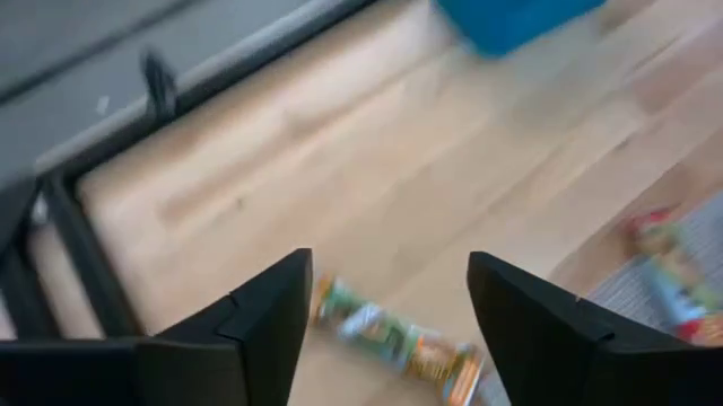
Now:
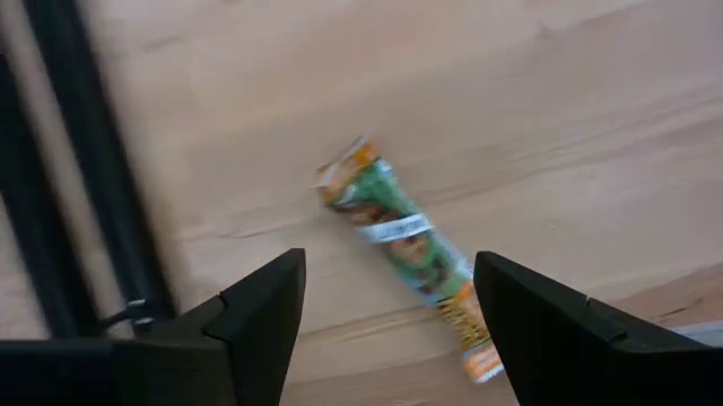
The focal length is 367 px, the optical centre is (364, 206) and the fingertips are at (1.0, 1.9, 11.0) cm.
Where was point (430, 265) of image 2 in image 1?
[391, 333]
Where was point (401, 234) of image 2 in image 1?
[365, 319]
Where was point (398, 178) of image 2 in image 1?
[351, 288]
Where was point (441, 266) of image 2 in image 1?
[398, 332]
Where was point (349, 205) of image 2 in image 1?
[325, 317]
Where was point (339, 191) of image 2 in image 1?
[317, 311]
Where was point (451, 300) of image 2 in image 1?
[414, 352]
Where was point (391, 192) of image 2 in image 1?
[349, 297]
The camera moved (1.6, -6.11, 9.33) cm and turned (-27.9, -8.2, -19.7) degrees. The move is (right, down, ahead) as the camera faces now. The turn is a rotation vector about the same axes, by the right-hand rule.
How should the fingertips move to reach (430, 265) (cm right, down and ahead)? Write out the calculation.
Match in image 1: (391, 333)
Lens distortion: small
With the camera's turn undone = (391, 333) rotated by (27.9, 8.2, 19.7) degrees = (429, 163)
Parallax in y = 163 − 265 = -102 px
Pixels from centre = 163 − 206 = -43 px
Depth = (focal length × move down − pixels from centre × move ahead) / parallax = (367 × (-6.11) − (-43) × 9.33) / (-102) = (-2242.37 − (-401.19)) / (-102) = -1841.18 / (-102) = 18.1 cm
Right of the camera = (x − centre x) × depth / focal length = (430 − 364) × 18.1 / 367 = 3.3 cm
Down from the camera = (y − centre y) × depth / focal length = (265 − 206) × 18.1 / 367 = 2.9 cm
Offset = (right, down, depth) − fingertips = (3.3, 2.9, 18.1) − (1.0, 1.9, 11.0) = (2.3, 1.0, 7.1) cm
Would the fingertips close on that exact spot? no
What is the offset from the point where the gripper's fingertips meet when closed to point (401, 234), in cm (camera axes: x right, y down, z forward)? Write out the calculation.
Match in image 1: (365, 319)
Lens distortion: small
With the camera's turn undone = (365, 319) rotated by (27.9, 8.2, 19.7) degrees = (410, 142)
Parallax in y = 142 − 234 = -92 px
Pixels from centre = 142 − 206 = -64 px
Depth = (focal length × move down − pixels from centre × move ahead) / parallax = (367 × (-6.11) − (-64) × 9.33) / (-92) = (-2242.37 − (-597.12)) / (-92) = -1645.25 / (-92) = 17.9 cm
Right of the camera = (x − centre x) × depth / focal length = (401 − 364) × 17.9 / 367 = 1.8 cm
Down from the camera = (y − centre y) × depth / focal length = (234 − 206) × 17.9 / 367 = 1.4 cm
Offset = (right, down, depth) − fingertips = (1.8, 1.4, 17.9) − (1.0, 1.9, 11.0) = (0.8, -0.5, 6.9) cm
Would the fingertips close on that exact spot? no
